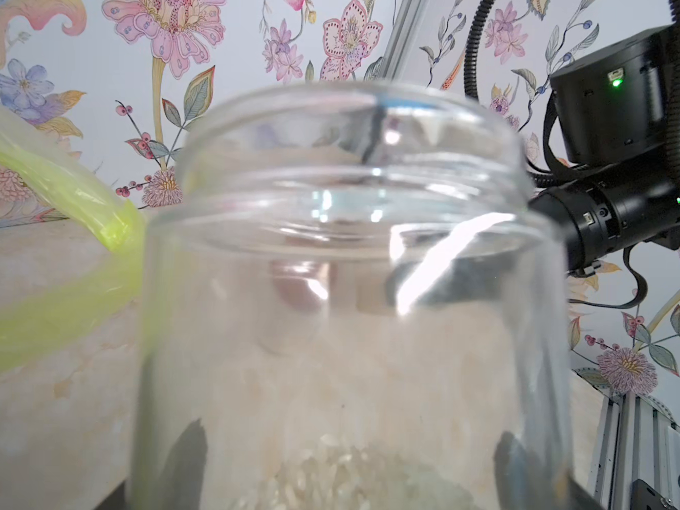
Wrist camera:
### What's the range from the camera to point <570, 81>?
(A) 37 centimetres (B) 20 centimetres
B

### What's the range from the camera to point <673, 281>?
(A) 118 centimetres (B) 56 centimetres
B

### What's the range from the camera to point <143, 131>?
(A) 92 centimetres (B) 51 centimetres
B

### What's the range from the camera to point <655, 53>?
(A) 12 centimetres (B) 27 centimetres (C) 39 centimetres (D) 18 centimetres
D

